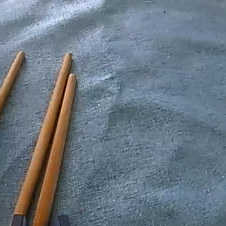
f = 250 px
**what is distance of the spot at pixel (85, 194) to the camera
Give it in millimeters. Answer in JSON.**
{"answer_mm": 125}

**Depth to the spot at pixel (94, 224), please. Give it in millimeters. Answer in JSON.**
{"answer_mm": 117}

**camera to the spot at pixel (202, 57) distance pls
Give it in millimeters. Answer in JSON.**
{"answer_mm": 167}

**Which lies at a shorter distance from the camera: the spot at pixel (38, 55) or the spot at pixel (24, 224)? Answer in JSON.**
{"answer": "spot at pixel (24, 224)"}

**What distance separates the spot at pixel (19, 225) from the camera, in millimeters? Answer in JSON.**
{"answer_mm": 96}

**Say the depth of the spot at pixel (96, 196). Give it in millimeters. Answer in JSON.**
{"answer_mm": 124}

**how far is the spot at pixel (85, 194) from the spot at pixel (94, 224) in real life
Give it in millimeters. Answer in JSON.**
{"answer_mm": 16}

